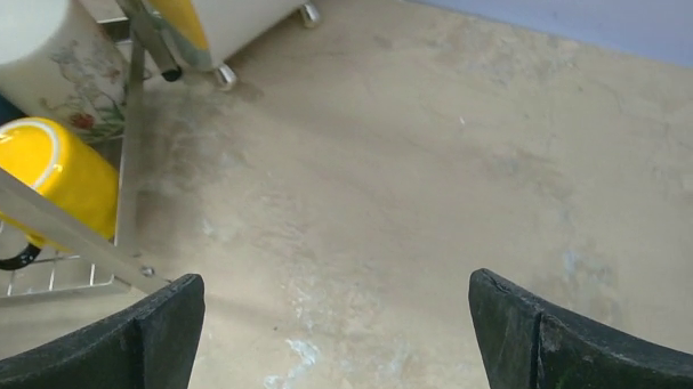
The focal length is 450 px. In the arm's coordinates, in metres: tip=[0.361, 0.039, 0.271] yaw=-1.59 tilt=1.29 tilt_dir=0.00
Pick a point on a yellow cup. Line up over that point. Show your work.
Yellow cup: pixel (32, 148)
Going straight down, the gripper lands at: (358, 363)
Offset right in the picture ≈ -0.234 m
Offset up in the picture ≈ 0.141 m
Picture right, in the arm's axes = (cos(yaw), sin(yaw)) = (cos(-1.59), sin(-1.59)) = (-0.019, -1.000)
Picture up, in the arm's axes = (-sin(yaw), cos(yaw)) = (1.000, -0.019)
Move = offset right * picture right + offset up * picture up = -0.234 * (-0.019, -1.000) + 0.141 * (1.000, -0.019) = (0.145, 0.231) m
Target = tip + move = (0.361, 0.039) + (0.145, 0.231) = (0.506, 0.270) m
Distance to move = sqrt(0.145^2 + 0.231^2) = 0.273 m
Lined up before the move (within 0.02 m)? 0.273 >= 0.02, so no
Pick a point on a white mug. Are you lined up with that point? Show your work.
White mug: pixel (34, 43)
Going straight down, the gripper lands at: (358, 363)
Offset right in the picture ≈ -0.233 m
Offset up in the picture ≈ 0.217 m
Picture right, in the arm's axes = (cos(yaw), sin(yaw)) = (cos(-1.59), sin(-1.59)) = (-0.019, -1.000)
Picture up, in the arm's axes = (-sin(yaw), cos(yaw)) = (1.000, -0.019)
Move = offset right * picture right + offset up * picture up = -0.233 * (-0.019, -1.000) + 0.217 * (1.000, -0.019) = (0.221, 0.229) m
Target = tip + move = (0.361, 0.039) + (0.221, 0.229) = (0.582, 0.268) m
Distance to move = sqrt(0.221^2 + 0.229^2) = 0.318 m
Lined up (within 0.02 m)? 0.318 >= 0.02, so no
